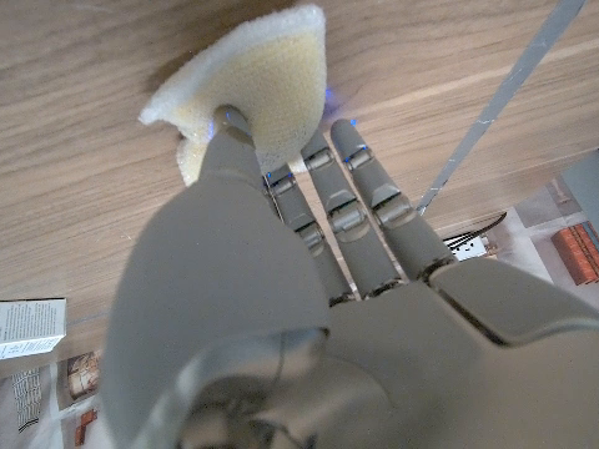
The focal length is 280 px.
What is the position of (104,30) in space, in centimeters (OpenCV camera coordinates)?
(-6.8, -6.2, 9.9)

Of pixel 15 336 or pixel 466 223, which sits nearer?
pixel 15 336

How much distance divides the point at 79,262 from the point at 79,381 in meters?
0.593

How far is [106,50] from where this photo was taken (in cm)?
10.4

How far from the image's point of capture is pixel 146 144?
0.148 metres

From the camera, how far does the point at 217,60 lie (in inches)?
3.99

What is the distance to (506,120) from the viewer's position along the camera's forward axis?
223 millimetres

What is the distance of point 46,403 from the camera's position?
0.642m

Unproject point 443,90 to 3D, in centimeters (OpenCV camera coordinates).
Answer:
(8.9, -7.6, 17.2)

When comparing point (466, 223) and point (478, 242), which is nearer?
point (466, 223)

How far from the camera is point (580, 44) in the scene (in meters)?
0.169

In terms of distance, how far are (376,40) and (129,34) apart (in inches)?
4.02

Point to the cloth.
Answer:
(256, 82)

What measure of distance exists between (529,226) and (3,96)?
764mm

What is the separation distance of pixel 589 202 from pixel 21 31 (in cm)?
189.4

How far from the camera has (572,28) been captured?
155mm

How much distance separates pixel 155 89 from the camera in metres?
0.123

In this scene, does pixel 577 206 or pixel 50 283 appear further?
pixel 577 206
